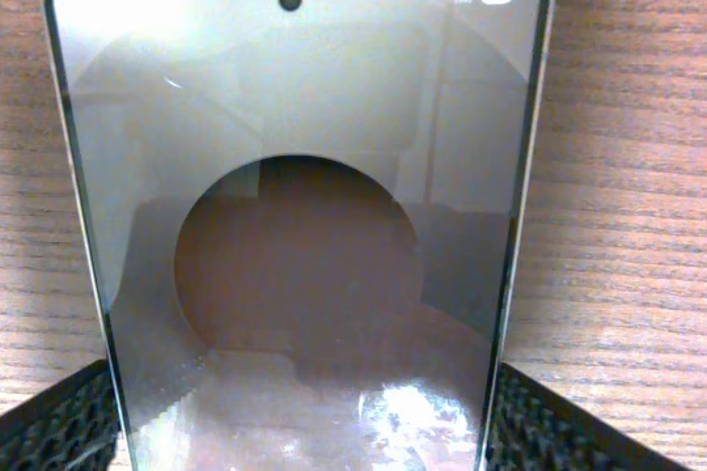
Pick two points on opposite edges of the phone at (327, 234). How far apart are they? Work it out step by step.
Physical span ~ 7.9 cm
Opposite edges: (84, 234), (519, 234)
Span in pixels = 519 - 84 = 435 px
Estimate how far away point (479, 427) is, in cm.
8.9
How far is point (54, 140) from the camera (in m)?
0.081
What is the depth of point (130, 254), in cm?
7.9
